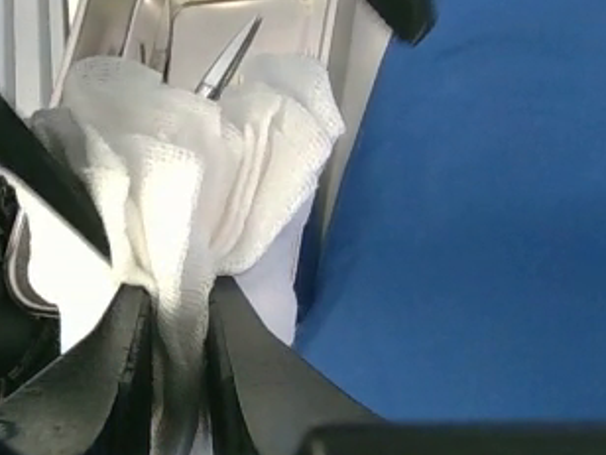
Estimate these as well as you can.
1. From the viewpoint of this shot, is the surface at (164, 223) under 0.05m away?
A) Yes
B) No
B
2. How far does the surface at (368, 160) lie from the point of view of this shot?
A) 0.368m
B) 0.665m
A
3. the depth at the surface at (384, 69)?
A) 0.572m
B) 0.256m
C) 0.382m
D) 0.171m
C
